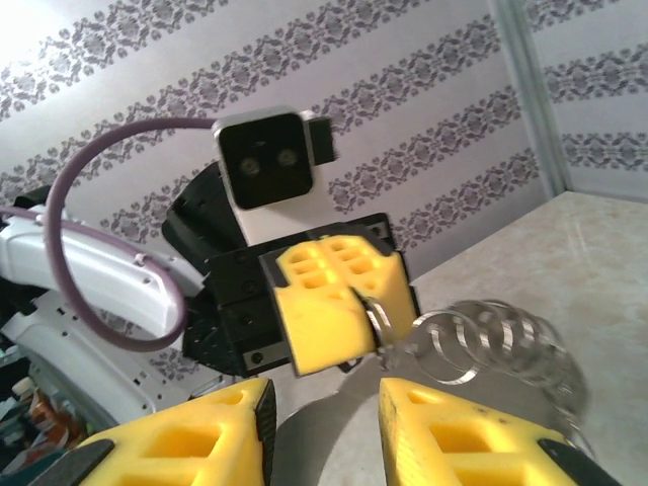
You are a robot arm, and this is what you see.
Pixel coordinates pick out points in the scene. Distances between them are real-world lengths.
As the crow flies, the point at (293,42) to the point at (37,94) is 41.4 cm.
Taking depth into account, the point at (317,409) and the point at (508,137) are 63.5 cm apart.
Going straight from the point at (377,226) to the point at (154,102) covers 57.8 cm.
Along the camera's viewing axis, the point at (154,102) is 65.3 cm out.
